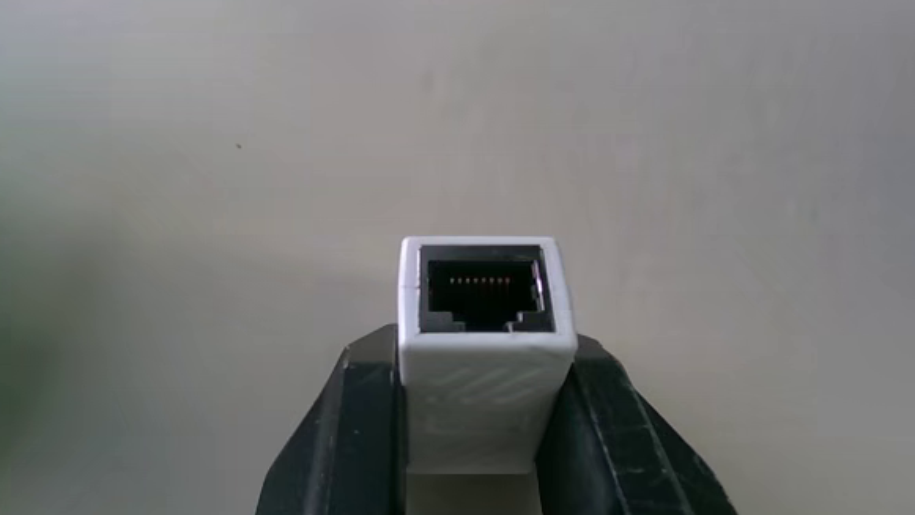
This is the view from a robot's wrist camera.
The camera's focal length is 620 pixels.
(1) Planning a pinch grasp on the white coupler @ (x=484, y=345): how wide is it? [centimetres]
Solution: 2.1
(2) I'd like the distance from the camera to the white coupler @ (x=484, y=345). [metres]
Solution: 0.073
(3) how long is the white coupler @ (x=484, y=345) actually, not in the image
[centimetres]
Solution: 3.3
